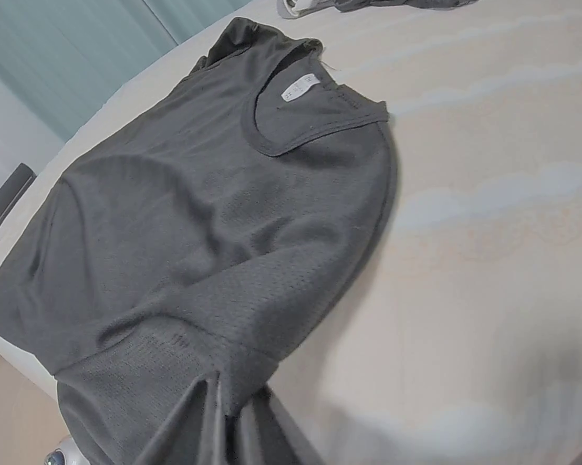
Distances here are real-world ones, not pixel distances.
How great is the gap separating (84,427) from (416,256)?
17.3cm

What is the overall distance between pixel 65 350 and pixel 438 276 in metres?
0.200

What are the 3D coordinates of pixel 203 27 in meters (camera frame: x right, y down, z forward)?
(-0.456, -1.225, 1.314)

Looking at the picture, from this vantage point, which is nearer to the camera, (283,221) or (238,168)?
(283,221)

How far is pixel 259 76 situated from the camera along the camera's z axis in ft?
0.842

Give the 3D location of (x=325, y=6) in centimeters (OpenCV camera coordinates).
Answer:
(7.4, -35.0, 35.9)

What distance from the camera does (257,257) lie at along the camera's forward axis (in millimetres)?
112

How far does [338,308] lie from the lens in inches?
3.74

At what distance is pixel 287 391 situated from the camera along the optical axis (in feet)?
0.282

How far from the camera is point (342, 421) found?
0.243 feet

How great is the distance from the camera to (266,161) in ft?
0.517

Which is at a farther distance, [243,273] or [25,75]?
[25,75]

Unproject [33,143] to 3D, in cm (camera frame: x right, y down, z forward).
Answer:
(-228.4, -84.1, 167.4)

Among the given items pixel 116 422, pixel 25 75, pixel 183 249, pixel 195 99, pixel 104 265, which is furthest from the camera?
pixel 25 75

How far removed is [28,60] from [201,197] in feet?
8.550

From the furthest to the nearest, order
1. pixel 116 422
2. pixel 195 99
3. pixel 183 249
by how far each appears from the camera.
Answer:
pixel 195 99, pixel 183 249, pixel 116 422

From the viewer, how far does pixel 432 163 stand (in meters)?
0.119

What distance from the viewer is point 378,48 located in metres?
0.206

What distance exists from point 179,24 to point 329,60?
1662 millimetres

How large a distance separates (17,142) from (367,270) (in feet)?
9.549

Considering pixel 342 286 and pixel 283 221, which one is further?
pixel 283 221

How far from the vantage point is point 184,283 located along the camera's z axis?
0.125 metres

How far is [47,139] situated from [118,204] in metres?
2.754
